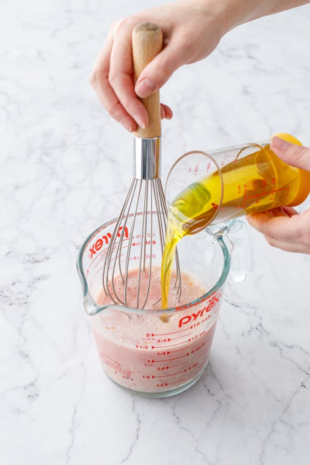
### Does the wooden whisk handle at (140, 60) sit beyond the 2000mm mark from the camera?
nope

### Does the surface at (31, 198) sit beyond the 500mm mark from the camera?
yep

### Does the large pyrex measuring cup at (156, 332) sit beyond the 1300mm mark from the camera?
nope

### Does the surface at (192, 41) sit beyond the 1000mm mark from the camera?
nope

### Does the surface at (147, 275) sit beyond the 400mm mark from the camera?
yep

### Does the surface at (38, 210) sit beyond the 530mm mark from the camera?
yep

